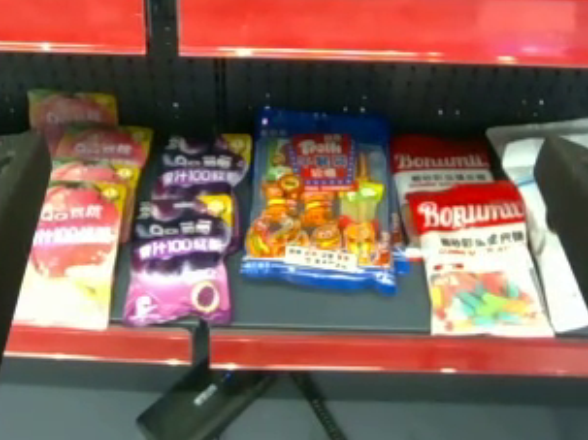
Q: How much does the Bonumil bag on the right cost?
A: I can't tell its price from the photo.
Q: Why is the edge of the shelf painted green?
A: It's red, not green.
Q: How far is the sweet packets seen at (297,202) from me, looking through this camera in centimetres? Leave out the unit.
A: 71.0
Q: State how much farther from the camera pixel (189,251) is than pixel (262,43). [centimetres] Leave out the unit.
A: 33.6
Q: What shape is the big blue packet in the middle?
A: Roughly rectangular.
